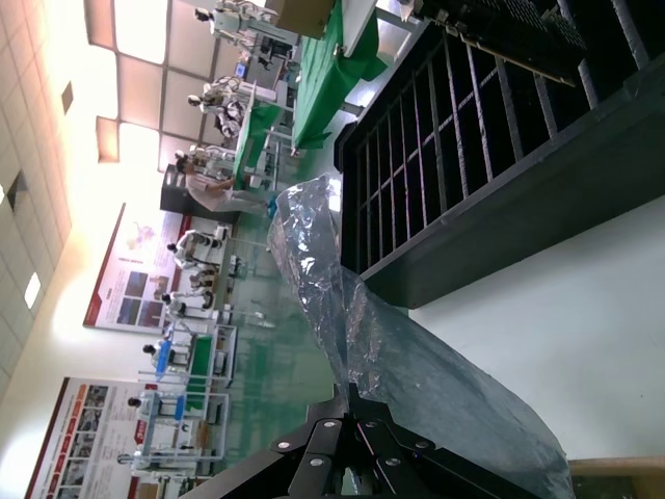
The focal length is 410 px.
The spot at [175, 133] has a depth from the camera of 7915 mm.
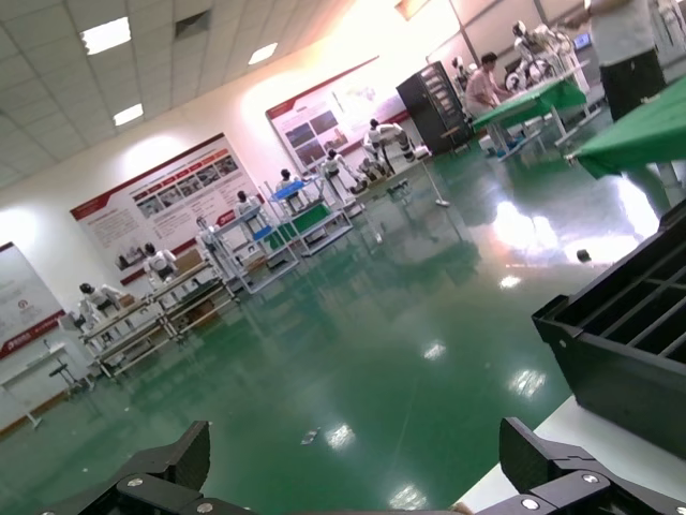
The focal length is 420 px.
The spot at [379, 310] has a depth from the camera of 3397 mm.
